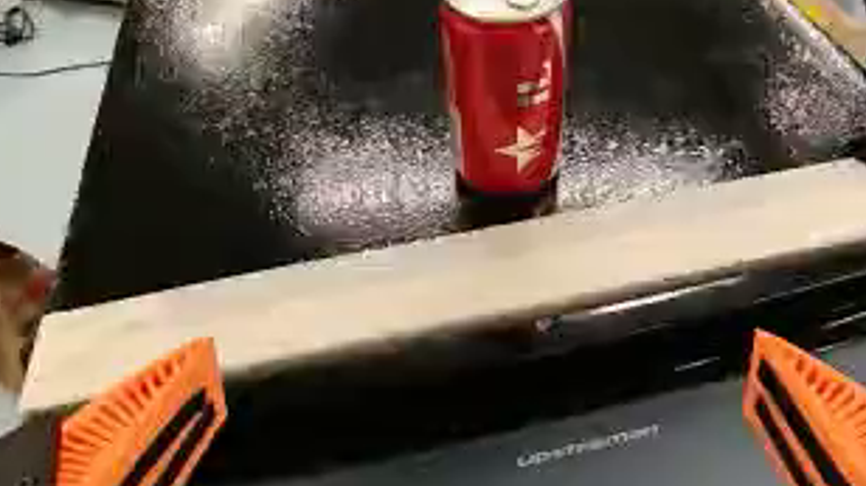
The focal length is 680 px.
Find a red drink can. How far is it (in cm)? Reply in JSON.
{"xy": [507, 91], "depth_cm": 30.0}
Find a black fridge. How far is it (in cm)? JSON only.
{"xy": [307, 108], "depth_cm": 40.2}
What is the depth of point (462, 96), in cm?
31.1
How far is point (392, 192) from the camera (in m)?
0.35
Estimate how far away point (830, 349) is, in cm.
31.2
